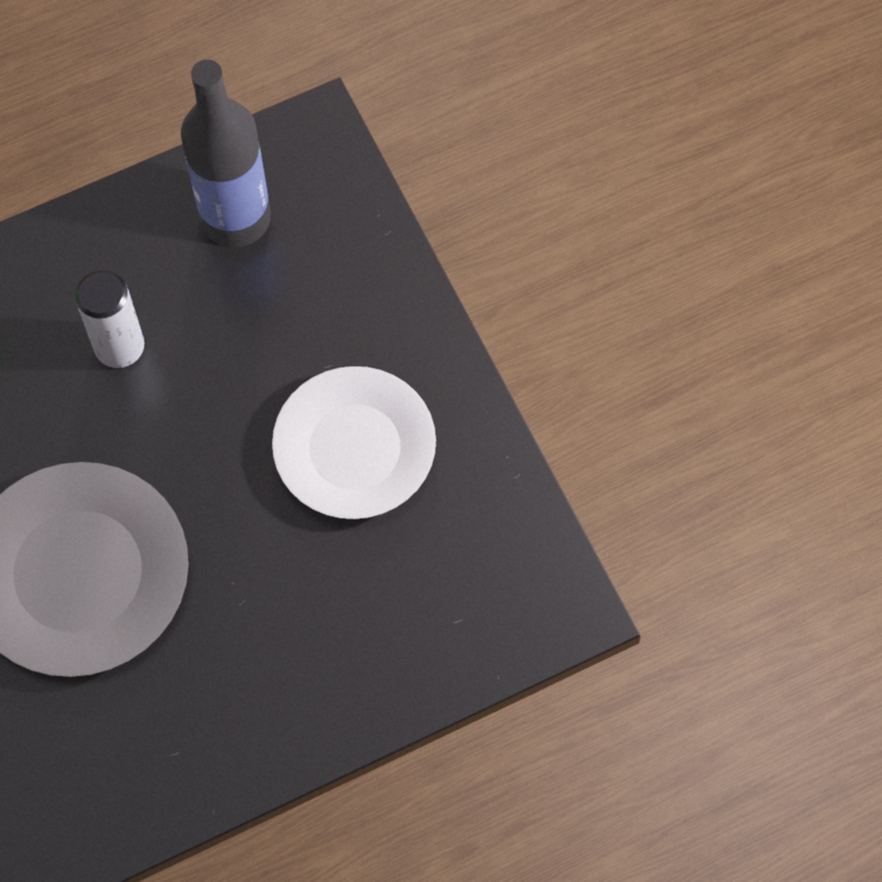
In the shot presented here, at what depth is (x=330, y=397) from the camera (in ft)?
7.918

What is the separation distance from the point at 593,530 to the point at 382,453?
747 millimetres

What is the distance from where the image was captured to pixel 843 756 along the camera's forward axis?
2973 mm

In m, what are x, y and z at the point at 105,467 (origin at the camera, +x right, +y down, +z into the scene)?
(-0.344, 0.027, 2.381)

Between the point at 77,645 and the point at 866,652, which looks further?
the point at 866,652

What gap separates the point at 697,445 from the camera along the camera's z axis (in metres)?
3.130

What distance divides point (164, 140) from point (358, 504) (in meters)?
1.107

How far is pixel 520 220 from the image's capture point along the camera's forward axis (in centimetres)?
325.6

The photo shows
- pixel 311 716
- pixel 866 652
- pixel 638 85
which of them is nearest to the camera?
pixel 311 716

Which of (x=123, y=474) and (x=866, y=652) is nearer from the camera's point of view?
(x=123, y=474)

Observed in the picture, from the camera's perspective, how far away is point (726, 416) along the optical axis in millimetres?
3145

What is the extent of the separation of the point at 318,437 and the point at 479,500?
7.06 inches

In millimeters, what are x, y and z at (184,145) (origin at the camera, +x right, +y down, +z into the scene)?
(-256, -296, 2321)

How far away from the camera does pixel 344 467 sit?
2.391m

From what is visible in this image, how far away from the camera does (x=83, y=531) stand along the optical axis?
2.368m

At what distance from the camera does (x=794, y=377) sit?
3165mm

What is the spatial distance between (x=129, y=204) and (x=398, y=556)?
497mm
